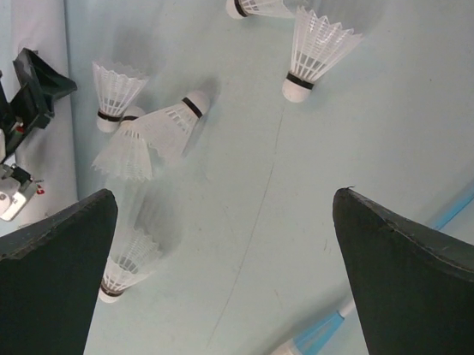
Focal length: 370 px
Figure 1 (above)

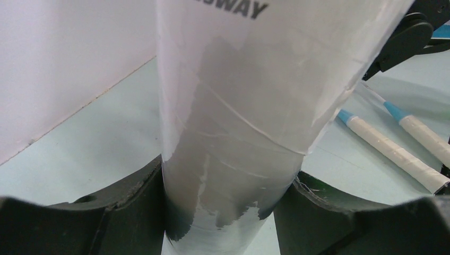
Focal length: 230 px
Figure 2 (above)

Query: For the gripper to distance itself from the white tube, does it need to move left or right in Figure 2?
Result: Left.
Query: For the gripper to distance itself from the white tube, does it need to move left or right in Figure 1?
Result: Right.
